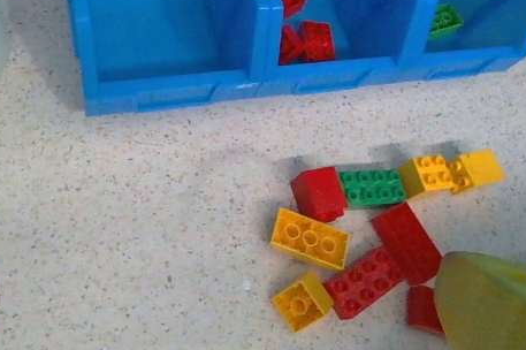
Planning a pinch grasp: is the red lego located at (398, 227) narrower than the 0.77in finger gap? (Y/N) N
width of the green brick located at (368, 189), in inches? 1.3in
width of the smaller yellow brick located at (304, 302), in inches? 1.5in
